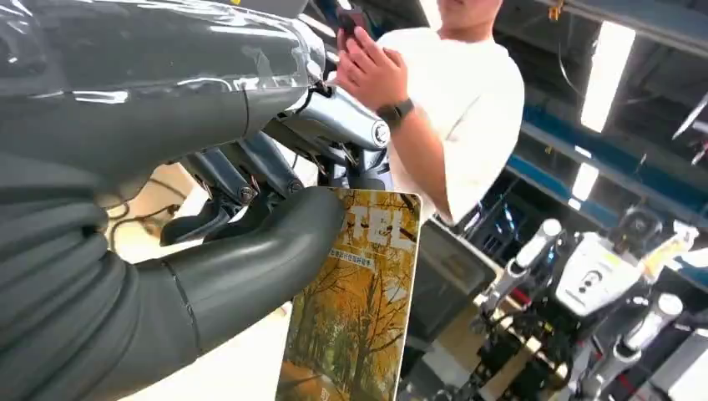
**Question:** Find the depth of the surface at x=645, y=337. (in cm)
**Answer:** Around 170.8cm.

